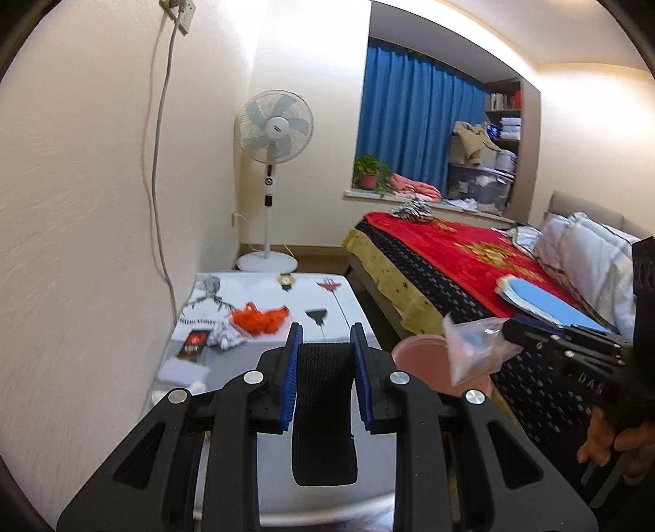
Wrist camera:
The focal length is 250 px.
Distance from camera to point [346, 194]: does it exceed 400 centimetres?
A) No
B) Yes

A) No

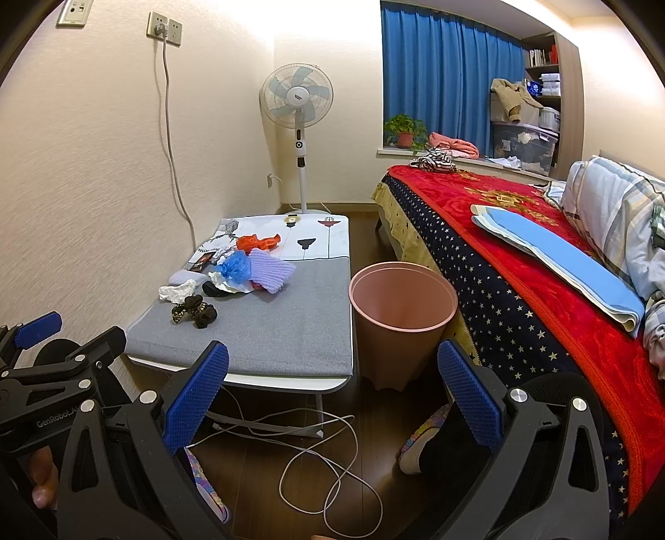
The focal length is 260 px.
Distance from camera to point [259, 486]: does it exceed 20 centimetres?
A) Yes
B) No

A) Yes

